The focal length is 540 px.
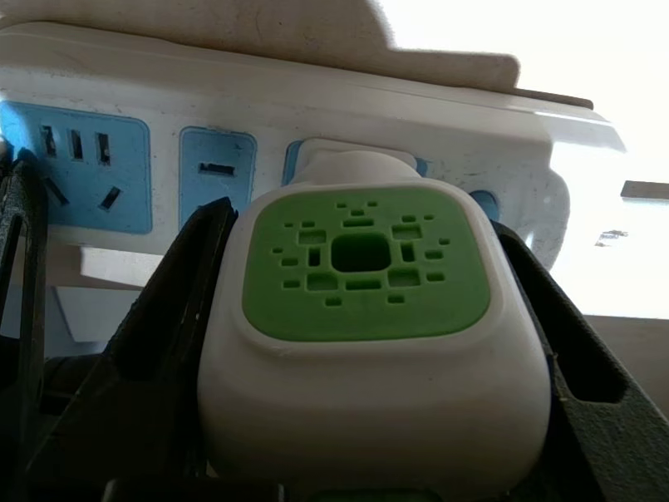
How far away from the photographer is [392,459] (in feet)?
0.23

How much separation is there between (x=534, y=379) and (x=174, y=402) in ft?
0.16

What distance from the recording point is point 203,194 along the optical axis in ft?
0.43

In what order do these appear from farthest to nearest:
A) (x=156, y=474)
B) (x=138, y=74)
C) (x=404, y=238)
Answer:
(x=138, y=74)
(x=404, y=238)
(x=156, y=474)

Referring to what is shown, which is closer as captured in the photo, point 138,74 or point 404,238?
point 404,238

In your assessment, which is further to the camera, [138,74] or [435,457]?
[138,74]

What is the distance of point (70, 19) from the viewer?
0.418 ft

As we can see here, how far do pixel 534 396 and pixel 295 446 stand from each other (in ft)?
0.10

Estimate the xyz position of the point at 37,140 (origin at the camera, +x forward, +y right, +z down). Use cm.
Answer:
(12.8, -7.3, -2.7)

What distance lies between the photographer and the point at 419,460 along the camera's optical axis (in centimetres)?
6.9

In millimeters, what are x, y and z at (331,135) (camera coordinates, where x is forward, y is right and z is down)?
(125, -1, -27)

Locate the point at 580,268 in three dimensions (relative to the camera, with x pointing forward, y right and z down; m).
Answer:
(0.176, 0.078, 0.005)

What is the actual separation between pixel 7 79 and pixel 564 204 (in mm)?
137

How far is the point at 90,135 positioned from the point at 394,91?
0.07 metres

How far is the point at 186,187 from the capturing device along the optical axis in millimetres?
131

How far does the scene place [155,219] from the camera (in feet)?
0.45

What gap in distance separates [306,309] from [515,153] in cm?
7.7

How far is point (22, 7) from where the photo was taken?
12.6 cm

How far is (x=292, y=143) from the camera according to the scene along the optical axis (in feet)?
0.41

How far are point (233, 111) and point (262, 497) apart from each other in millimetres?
91

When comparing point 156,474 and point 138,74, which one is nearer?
point 156,474

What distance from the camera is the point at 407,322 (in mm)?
74

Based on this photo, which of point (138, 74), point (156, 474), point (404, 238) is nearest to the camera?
point (156, 474)
